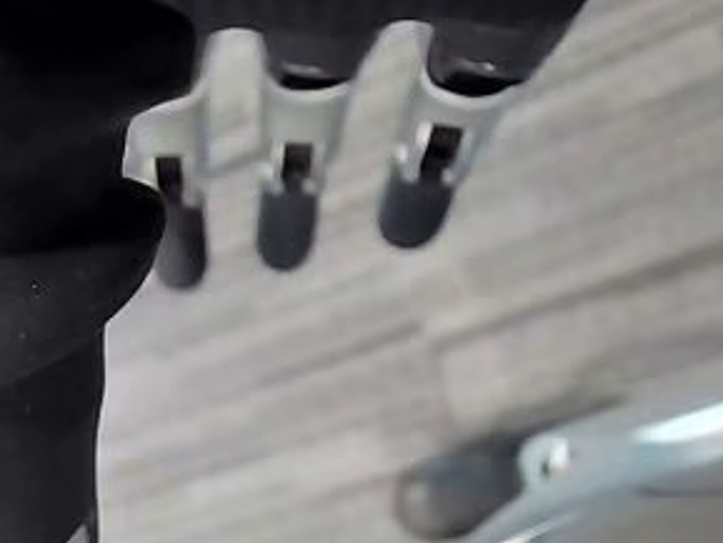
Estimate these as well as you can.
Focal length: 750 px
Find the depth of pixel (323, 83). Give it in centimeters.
15.6
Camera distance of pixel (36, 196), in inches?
1.9
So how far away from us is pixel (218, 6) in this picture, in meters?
0.090
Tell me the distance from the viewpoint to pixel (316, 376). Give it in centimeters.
60.1
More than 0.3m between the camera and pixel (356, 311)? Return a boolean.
true
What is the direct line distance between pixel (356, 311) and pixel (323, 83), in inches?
17.5
